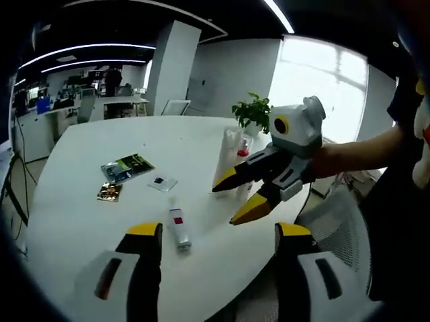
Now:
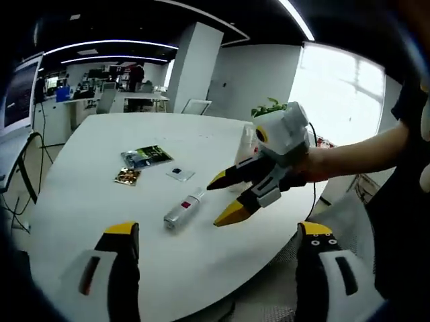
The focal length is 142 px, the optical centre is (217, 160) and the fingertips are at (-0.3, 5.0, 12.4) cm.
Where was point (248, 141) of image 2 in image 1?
[229, 146]
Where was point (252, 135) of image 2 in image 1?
[233, 139]
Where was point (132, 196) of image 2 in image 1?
[115, 213]
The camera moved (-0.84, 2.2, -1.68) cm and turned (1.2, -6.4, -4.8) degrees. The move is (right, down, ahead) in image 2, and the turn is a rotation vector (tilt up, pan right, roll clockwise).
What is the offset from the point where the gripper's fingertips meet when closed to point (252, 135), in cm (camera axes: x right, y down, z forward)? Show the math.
In image 1: (233, 139)
Lens distortion: small
With the camera's turn undone = (233, 139) rotated by (-1.2, 6.4, 4.8) degrees = (251, 144)
Shift in y = 144 - 135 = 9 px, too small to triangulate
Depth ≈ 32.2 cm
Right of the camera ≈ 8.1 cm
Down from the camera ≈ -5.8 cm
Offset = (right, down, depth) - fingertips = (8.1, -5.8, 32.2) - (-0.3, 5.0, 12.4) = (8.4, -10.8, 19.8) cm
Between the fingers? no
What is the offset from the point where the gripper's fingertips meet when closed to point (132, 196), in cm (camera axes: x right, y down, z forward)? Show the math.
In image 1: (115, 213)
Lens distortion: too large to triangulate
Depth ≈ 27.2 cm
Right of the camera ≈ -19.4 cm
Down from the camera ≈ 8.2 cm
Offset = (right, down, depth) - fingertips = (-19.4, 8.2, 27.2) - (-0.3, 5.0, 12.4) = (-19.1, 3.2, 14.8) cm
Between the fingers? no
